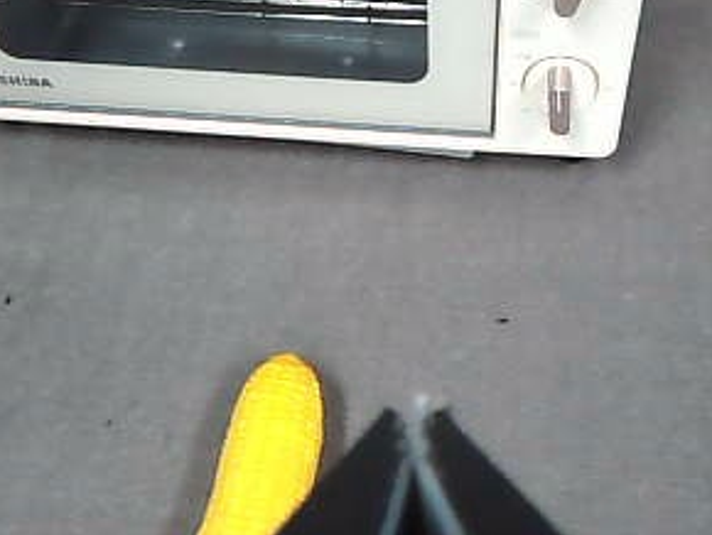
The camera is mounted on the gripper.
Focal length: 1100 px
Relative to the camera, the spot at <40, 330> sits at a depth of 0.56 m.
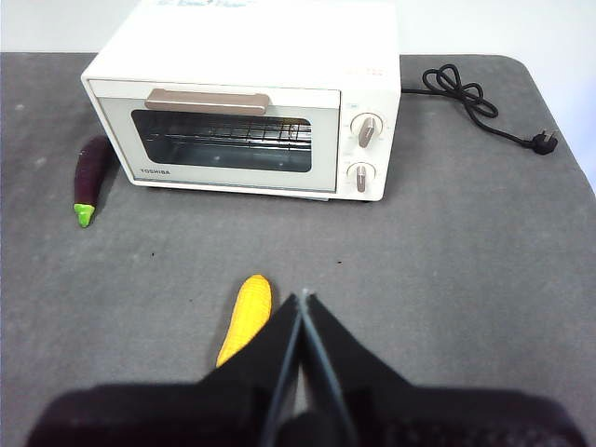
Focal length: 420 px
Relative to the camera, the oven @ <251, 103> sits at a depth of 0.45 m.
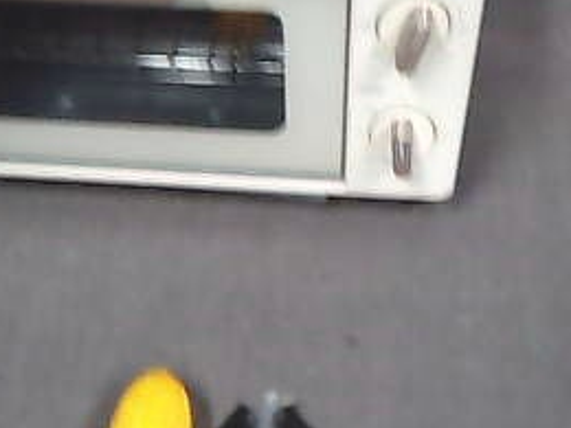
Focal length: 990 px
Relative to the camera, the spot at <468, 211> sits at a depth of 0.62 m.
